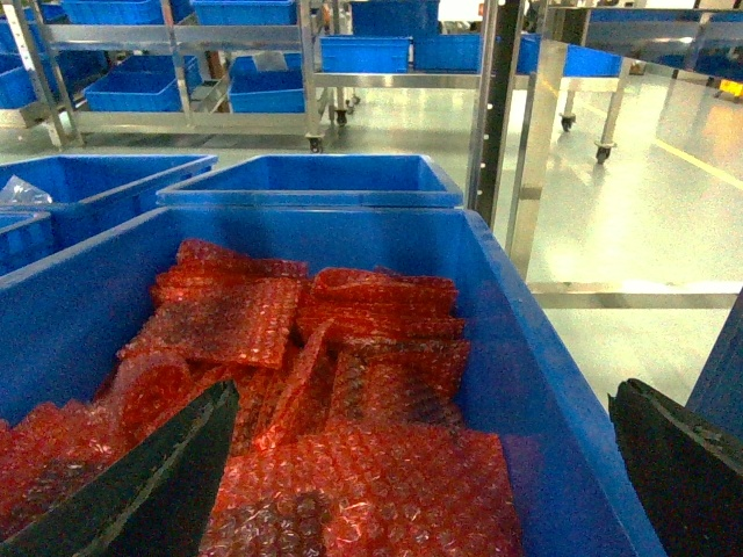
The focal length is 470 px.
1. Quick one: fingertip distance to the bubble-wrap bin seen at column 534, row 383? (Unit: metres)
0.141
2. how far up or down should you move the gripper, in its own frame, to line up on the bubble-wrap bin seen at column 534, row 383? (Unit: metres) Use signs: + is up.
-0.082
